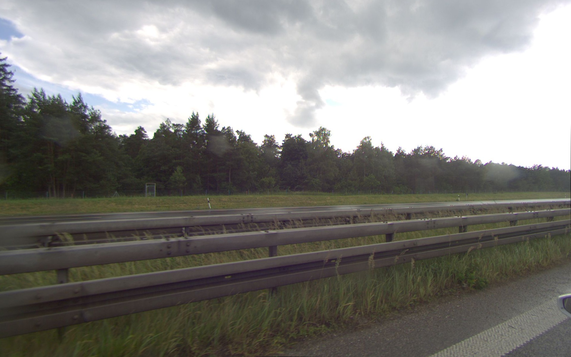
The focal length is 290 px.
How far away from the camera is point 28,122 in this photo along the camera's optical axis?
119 ft

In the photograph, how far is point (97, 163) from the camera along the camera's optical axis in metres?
42.5

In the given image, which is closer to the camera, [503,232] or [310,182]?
[503,232]

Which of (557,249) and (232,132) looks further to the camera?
(232,132)

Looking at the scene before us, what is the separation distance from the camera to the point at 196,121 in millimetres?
53321

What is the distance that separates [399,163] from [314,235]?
7793 centimetres

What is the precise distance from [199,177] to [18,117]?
75.0 ft

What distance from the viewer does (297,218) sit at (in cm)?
627

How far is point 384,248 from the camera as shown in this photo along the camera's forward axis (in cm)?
396

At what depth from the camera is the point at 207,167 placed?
5476 centimetres

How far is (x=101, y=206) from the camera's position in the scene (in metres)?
29.0

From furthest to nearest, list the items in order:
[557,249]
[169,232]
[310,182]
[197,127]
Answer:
[310,182] > [197,127] > [557,249] > [169,232]

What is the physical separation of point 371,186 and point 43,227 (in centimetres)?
6684

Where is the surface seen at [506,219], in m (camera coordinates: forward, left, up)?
(6.43, -4.81, -0.82)

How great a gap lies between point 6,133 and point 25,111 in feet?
19.5

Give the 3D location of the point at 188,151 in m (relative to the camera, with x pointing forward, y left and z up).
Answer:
(47.68, 16.15, 4.50)

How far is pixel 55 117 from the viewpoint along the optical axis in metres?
35.6

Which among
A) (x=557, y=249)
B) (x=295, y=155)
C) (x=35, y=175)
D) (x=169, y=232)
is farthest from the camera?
(x=295, y=155)

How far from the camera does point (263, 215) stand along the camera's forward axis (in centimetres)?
592

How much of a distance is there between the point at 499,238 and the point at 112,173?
4940cm

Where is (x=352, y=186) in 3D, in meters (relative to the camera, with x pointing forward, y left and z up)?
(62.10, -13.67, -1.26)

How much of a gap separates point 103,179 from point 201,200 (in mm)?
16890

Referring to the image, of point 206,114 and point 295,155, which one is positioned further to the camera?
point 295,155
